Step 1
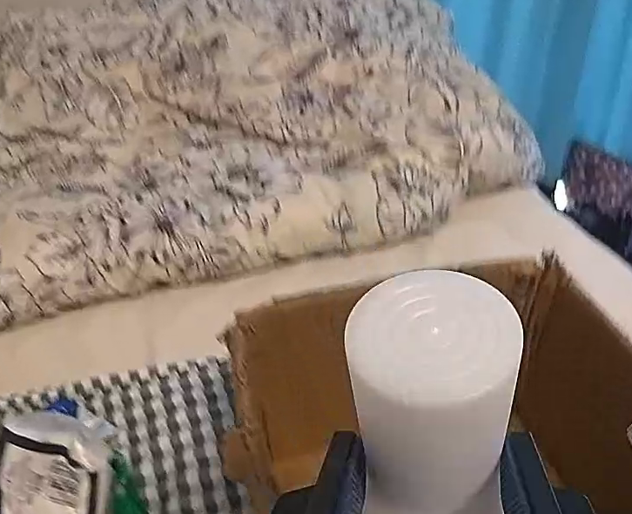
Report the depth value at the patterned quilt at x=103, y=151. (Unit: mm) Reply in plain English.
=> Looks like 692 mm.
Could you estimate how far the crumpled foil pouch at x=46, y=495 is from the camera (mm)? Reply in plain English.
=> The crumpled foil pouch at x=46, y=495 sits about 305 mm away.
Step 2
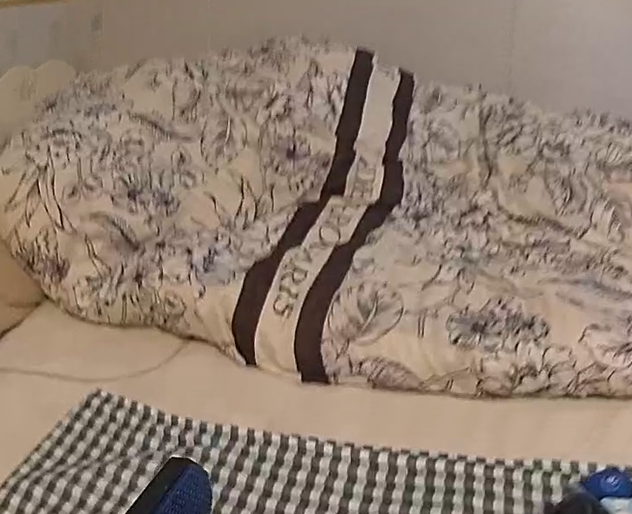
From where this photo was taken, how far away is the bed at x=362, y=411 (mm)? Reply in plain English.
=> Close to 572 mm.
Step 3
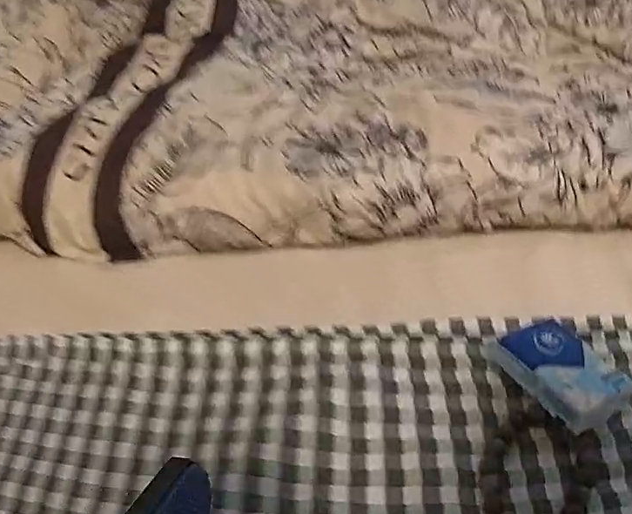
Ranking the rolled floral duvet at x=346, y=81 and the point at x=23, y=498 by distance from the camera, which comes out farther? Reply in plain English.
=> It would be the rolled floral duvet at x=346, y=81.
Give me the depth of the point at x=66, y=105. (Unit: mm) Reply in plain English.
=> It's roughly 528 mm from the lens.
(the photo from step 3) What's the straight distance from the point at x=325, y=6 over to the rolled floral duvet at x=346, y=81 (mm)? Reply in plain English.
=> 215 mm
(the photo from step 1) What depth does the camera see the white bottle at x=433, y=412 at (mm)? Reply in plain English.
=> Somewhere near 82 mm.
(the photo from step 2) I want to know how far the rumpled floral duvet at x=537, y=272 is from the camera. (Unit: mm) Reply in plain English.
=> About 669 mm.
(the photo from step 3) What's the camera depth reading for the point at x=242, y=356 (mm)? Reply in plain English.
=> That's 340 mm.
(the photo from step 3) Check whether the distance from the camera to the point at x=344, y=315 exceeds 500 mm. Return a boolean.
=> false
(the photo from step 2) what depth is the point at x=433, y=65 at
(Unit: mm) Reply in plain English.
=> Depth: 1212 mm.
